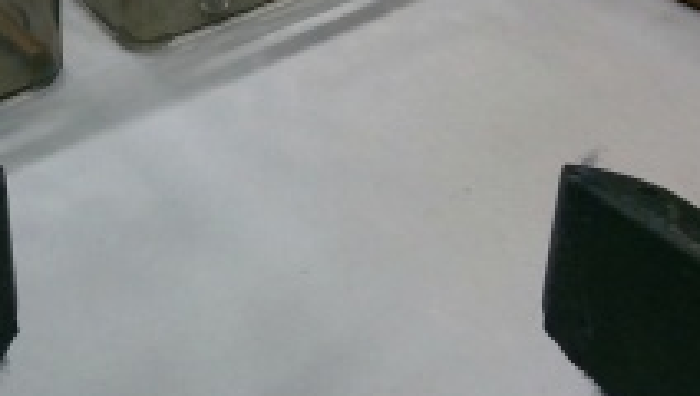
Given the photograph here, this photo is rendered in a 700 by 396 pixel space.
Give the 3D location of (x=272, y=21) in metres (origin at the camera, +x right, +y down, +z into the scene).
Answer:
(-0.028, -0.063, 0.251)

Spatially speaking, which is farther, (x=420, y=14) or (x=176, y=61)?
(x=420, y=14)

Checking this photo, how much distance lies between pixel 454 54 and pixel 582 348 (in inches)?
7.15

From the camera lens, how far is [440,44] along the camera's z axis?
0.265m

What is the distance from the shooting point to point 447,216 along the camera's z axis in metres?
0.206

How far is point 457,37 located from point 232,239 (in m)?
0.131

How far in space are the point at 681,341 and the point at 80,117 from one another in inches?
6.53

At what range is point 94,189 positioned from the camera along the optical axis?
181 millimetres

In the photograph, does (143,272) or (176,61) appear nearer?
(143,272)

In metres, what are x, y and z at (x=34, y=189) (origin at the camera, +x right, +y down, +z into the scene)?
(-0.082, -0.002, 0.176)

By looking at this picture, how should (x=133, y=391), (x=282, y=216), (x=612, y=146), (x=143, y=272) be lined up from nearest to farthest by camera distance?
1. (x=133, y=391)
2. (x=143, y=272)
3. (x=282, y=216)
4. (x=612, y=146)

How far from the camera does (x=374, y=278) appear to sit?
0.607ft

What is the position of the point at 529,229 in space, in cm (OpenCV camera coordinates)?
(4.8, 0.8, 21.1)

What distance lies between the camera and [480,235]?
0.205 metres

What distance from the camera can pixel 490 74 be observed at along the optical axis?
0.259 m

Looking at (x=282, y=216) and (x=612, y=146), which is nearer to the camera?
(x=282, y=216)

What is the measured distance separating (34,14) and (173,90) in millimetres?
48

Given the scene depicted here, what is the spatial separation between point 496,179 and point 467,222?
0.022 meters

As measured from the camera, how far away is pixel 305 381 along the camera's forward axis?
16.1 cm

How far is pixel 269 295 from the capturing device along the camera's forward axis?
17.4cm

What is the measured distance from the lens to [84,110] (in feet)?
0.654

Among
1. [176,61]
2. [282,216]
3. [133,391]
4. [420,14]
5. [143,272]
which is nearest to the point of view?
[133,391]

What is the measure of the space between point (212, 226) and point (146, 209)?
0.70 inches
